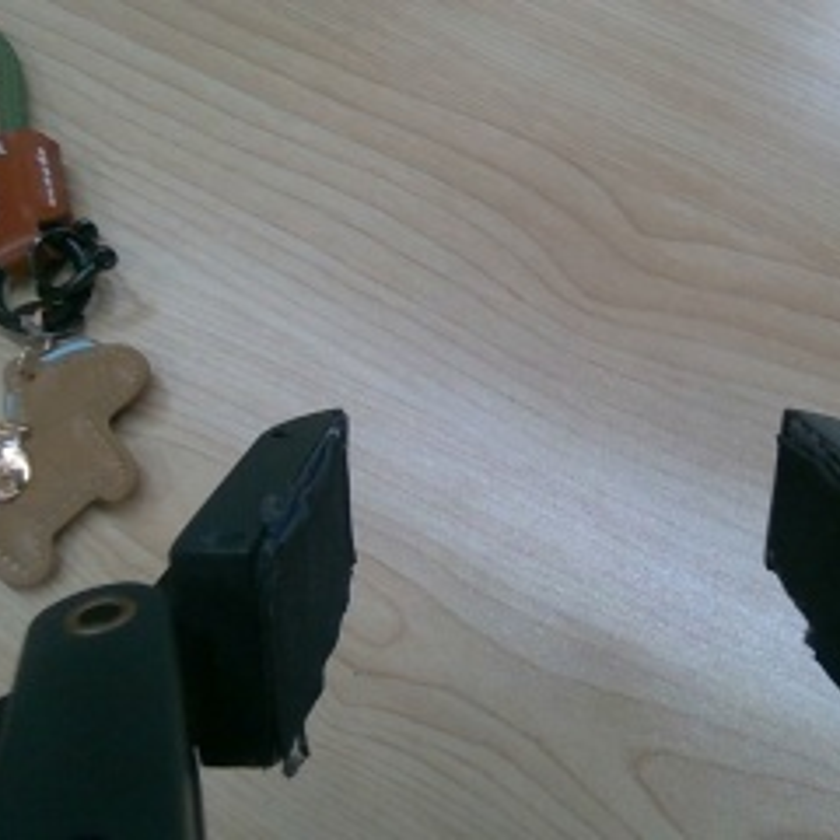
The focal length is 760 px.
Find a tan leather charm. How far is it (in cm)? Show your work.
Location: (71, 383)
Opposite edges: (20, 587), (96, 343)
Apparent size = √((96 - 20)² + (587 - 343)²) = 256 px
True size ≈ 5.8 cm
Distance from the camera = focal length × true size / apparent size = 760 × 5.8 / 256 = 17.2 cm
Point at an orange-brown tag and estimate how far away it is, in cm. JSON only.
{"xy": [15, 169], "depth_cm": 19.3}
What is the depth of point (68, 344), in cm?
18.2
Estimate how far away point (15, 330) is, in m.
0.18
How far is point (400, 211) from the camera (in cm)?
20.4
